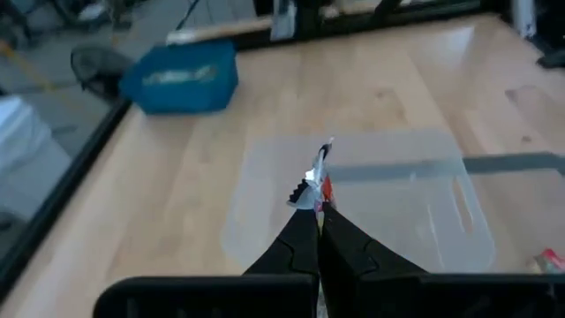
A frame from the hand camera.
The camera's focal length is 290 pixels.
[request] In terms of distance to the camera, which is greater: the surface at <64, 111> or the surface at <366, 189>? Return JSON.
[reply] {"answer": "surface at <64, 111>"}
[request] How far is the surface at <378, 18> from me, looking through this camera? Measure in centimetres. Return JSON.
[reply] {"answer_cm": 57.6}
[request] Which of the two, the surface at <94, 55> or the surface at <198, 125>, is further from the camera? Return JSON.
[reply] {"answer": "surface at <94, 55>"}
